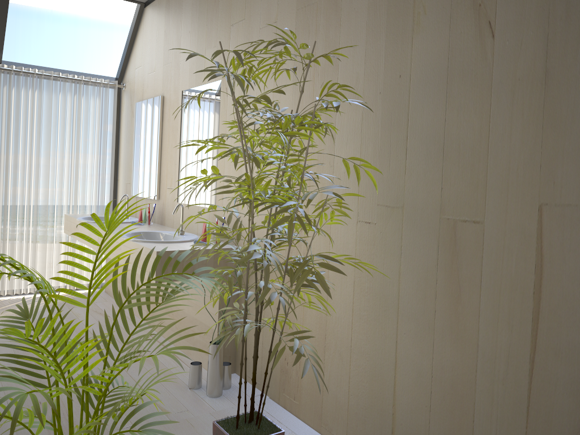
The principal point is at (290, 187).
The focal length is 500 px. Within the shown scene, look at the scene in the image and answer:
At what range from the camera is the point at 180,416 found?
250 centimetres

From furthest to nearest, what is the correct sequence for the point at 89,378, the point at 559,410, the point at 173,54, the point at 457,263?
the point at 173,54, the point at 457,263, the point at 89,378, the point at 559,410

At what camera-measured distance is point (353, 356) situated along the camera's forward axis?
222 centimetres

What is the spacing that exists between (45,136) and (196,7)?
81.1 inches

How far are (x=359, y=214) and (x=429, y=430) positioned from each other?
0.88 metres

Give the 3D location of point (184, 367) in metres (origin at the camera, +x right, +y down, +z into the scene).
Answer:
(-0.65, 1.12, 3.12)

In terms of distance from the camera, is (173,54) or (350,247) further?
(173,54)

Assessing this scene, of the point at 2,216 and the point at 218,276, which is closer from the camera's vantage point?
the point at 218,276

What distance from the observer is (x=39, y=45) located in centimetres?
1367

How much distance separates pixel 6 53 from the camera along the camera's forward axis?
525 inches

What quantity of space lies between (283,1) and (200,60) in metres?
1.06

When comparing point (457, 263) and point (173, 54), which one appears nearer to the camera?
point (457, 263)

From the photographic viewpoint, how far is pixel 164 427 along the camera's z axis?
2376 mm

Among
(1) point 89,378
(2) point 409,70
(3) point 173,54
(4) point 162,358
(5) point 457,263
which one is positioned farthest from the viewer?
(3) point 173,54

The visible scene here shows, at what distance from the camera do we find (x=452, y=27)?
1.84 meters

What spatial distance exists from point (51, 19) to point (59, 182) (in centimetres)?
1098

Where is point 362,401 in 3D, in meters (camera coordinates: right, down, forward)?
(0.31, 0.93, 2.17)

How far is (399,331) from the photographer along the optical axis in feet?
6.60

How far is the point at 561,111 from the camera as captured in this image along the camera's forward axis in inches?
59.5

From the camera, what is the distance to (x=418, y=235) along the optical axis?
194cm

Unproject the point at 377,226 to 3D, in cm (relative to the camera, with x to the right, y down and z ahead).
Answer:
(37, 17, 213)

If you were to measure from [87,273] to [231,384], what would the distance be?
8.76 feet

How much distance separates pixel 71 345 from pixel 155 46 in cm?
350
